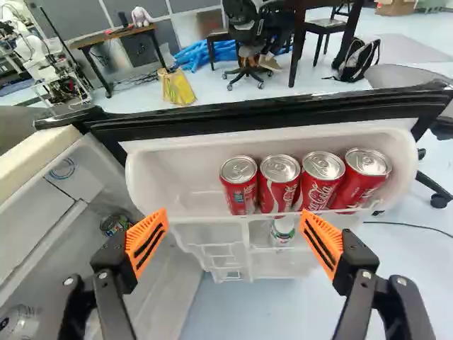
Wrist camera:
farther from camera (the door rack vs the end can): the door rack
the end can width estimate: 4.8 centimeters
